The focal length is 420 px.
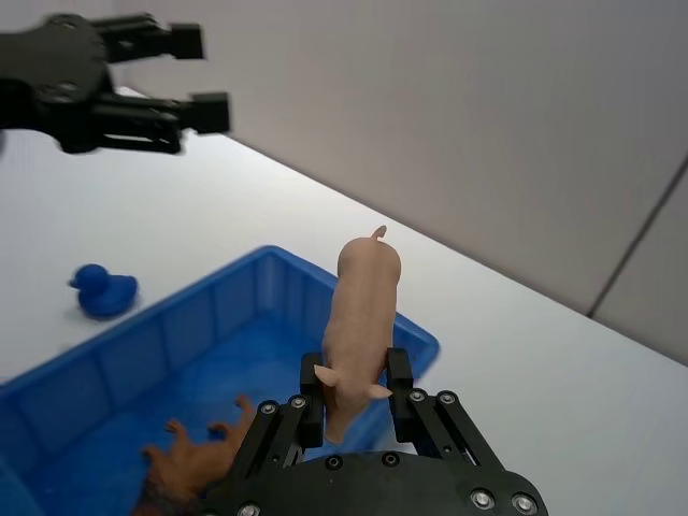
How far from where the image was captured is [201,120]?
0.199 metres

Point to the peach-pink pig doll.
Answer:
(362,312)

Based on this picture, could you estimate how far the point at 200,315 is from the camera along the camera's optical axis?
1.093 feet

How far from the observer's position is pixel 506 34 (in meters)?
0.425

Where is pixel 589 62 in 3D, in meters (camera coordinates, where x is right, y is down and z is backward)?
(0.231, -0.183, -0.391)

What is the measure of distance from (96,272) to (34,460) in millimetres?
157

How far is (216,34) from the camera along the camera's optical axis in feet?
2.228

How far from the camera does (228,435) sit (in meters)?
0.271

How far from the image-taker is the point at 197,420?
12.11 inches

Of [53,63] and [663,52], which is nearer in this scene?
[53,63]

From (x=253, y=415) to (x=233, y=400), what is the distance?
45 millimetres

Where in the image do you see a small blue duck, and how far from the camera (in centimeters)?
(103, 291), 37.5 centimeters

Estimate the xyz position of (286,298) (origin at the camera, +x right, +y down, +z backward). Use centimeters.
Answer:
(-5.0, 3.6, -38.6)

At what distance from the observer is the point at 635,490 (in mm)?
315

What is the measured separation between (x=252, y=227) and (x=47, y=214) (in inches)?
9.42

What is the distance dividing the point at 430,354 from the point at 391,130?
343 mm

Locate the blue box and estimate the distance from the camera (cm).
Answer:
(259,259), 36.6 cm

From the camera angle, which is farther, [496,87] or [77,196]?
[77,196]

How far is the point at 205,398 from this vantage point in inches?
12.70

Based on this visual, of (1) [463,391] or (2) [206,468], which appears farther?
(1) [463,391]

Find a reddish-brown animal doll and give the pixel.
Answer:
[199,457]
